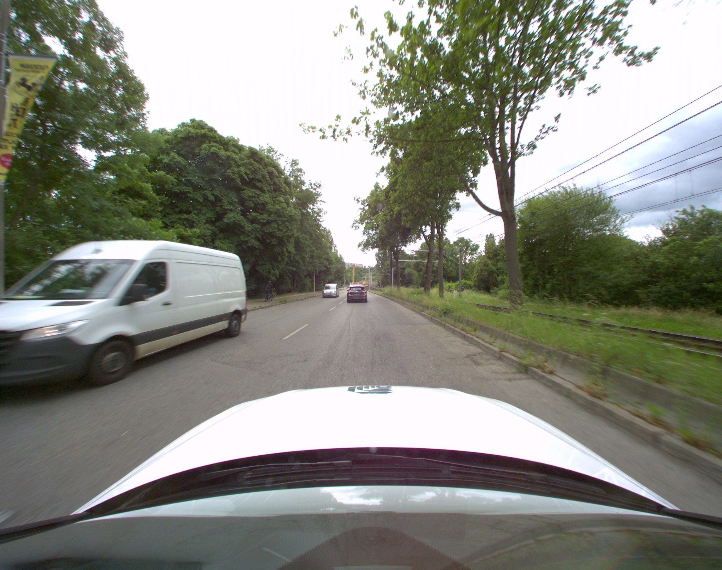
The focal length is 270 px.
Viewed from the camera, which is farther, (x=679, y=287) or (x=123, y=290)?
(x=679, y=287)

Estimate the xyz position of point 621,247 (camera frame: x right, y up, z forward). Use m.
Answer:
(18.46, 2.59, 19.54)

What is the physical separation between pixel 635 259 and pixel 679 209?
174 inches

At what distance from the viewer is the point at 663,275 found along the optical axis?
1597 centimetres

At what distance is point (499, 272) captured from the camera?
40603mm

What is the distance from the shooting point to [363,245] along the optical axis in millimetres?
31436

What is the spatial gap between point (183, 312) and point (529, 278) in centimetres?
3505

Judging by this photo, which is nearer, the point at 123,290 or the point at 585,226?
the point at 123,290

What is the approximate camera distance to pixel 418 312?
14.1 metres

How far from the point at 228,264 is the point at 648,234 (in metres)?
25.2

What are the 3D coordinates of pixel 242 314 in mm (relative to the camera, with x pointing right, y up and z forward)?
(-3985, -985, 8698)

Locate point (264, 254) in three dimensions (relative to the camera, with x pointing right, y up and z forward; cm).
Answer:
(-912, 256, 2422)

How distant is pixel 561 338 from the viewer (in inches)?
210

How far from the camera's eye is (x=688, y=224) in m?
14.4

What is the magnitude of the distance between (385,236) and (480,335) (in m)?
18.4

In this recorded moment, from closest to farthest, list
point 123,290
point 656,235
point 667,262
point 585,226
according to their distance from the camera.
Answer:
point 123,290, point 667,262, point 656,235, point 585,226

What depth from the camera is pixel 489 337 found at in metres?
6.56

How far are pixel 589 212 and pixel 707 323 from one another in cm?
1066

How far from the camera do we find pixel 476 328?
776 centimetres

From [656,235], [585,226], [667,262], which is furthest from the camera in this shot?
[585,226]

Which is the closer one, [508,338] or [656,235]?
[508,338]

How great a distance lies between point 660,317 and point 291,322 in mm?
19292

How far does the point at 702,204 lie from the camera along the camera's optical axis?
48.0ft
